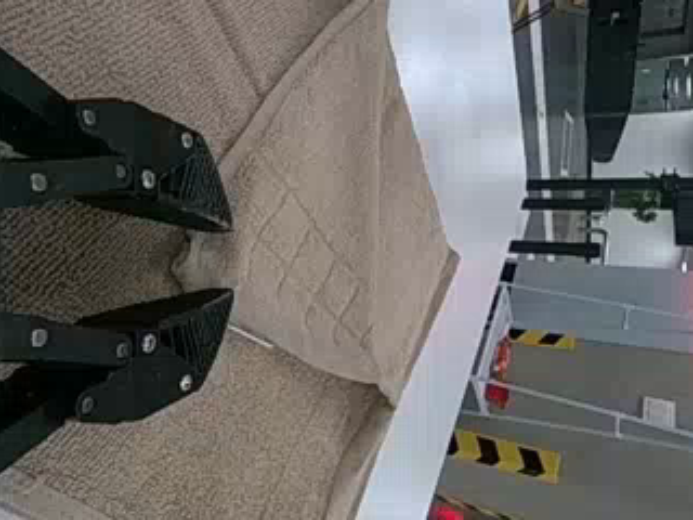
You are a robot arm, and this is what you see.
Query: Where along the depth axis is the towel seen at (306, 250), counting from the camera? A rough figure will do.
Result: Around 26 centimetres.
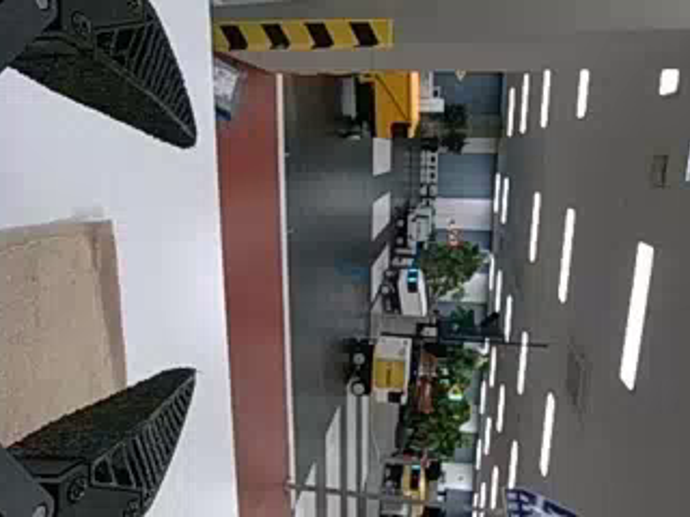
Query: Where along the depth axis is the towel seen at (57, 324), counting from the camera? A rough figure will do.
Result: Around 31 centimetres.
